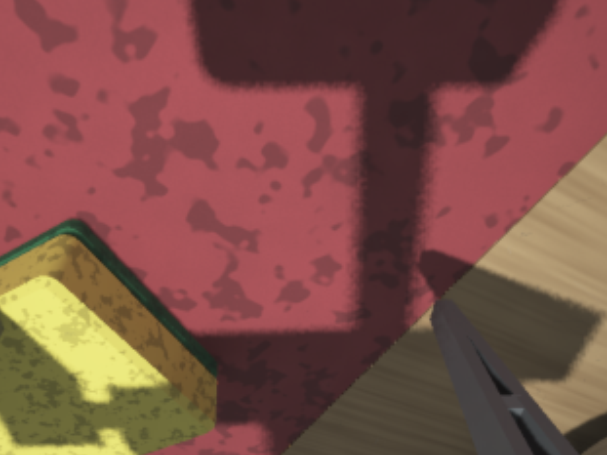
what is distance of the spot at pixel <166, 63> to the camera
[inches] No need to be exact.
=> Estimated at 4 in.
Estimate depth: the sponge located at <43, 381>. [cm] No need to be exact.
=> About 12 cm.
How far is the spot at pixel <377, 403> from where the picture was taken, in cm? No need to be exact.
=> Roughly 18 cm.
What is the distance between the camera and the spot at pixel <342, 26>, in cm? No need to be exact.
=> Maybe 10 cm.
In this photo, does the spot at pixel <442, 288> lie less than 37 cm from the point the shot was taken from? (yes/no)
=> yes
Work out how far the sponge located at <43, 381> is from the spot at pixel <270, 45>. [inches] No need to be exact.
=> roughly 4 in
